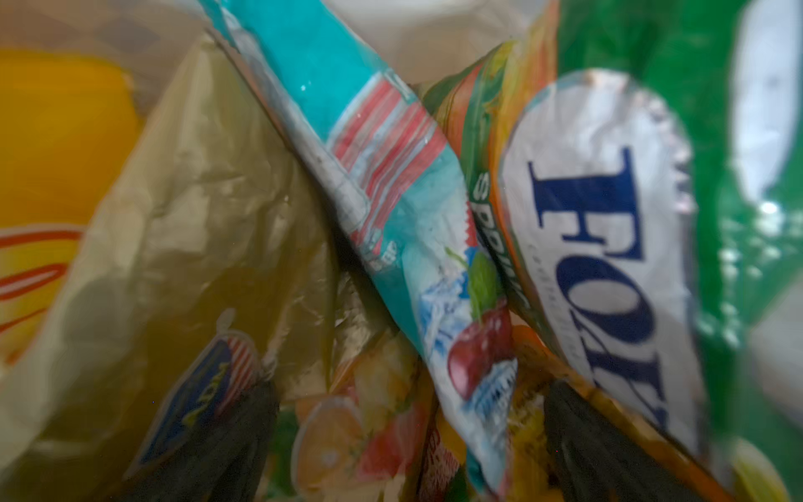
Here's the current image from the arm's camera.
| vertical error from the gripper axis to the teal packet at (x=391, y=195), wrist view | Up by 64mm. |
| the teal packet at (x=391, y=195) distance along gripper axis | 10mm. |
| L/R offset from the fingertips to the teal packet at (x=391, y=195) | Left by 3mm. |
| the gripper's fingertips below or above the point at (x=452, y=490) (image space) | Above. |
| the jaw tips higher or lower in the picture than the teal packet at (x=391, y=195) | Lower. |
